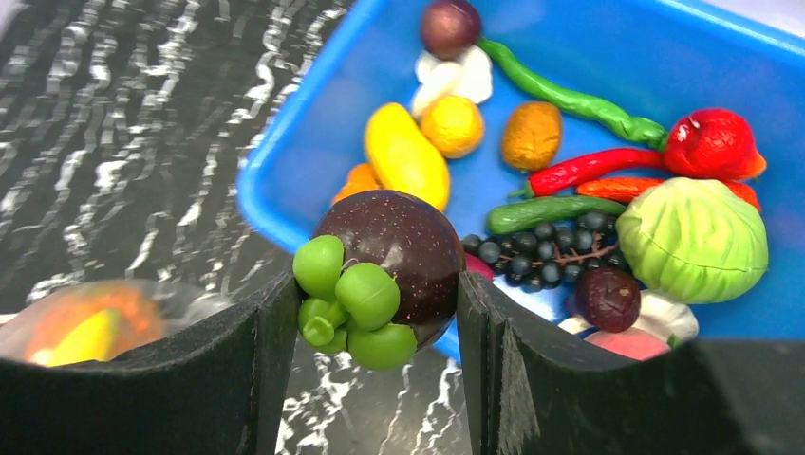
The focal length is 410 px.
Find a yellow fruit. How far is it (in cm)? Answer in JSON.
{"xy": [451, 118], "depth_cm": 37.3}
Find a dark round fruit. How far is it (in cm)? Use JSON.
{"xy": [608, 288], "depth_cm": 31.5}
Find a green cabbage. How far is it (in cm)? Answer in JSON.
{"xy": [691, 229], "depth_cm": 28.3}
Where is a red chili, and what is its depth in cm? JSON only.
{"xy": [585, 168], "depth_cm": 37.2}
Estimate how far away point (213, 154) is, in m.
0.463
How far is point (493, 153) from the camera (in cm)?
41.3
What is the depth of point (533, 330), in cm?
8.8
